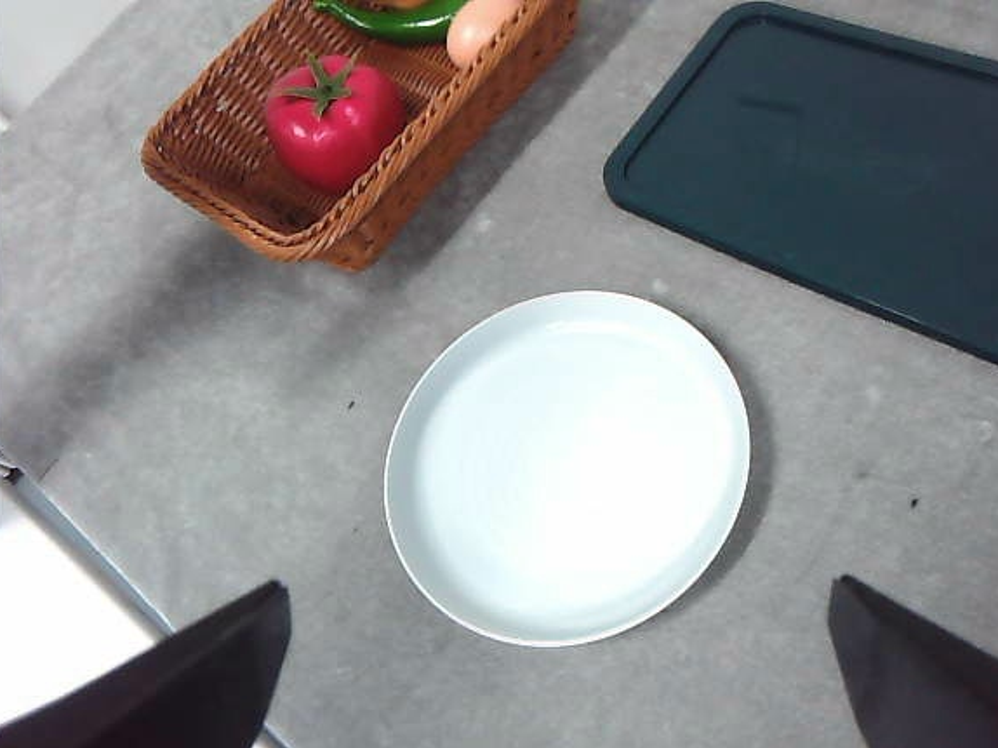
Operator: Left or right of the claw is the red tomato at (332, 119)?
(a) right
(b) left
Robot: (b) left
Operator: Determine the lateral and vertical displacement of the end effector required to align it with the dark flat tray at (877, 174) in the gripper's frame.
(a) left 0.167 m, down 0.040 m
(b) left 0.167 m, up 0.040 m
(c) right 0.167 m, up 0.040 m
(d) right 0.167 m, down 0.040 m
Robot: (c) right 0.167 m, up 0.040 m
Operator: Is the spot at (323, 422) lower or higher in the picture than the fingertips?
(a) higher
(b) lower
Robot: (a) higher
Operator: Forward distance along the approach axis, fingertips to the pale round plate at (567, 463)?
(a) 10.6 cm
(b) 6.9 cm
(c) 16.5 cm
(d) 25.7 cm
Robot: (d) 25.7 cm
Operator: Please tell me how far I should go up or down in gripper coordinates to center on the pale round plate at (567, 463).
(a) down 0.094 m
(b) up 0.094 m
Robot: (a) down 0.094 m
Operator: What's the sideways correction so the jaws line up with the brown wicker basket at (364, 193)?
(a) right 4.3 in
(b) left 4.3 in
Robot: (b) left 4.3 in
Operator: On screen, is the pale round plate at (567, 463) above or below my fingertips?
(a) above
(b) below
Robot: (a) above
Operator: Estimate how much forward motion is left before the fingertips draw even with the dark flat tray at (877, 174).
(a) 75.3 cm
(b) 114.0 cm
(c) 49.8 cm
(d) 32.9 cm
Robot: (d) 32.9 cm
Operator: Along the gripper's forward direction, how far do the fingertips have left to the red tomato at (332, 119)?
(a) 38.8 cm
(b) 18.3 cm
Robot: (a) 38.8 cm
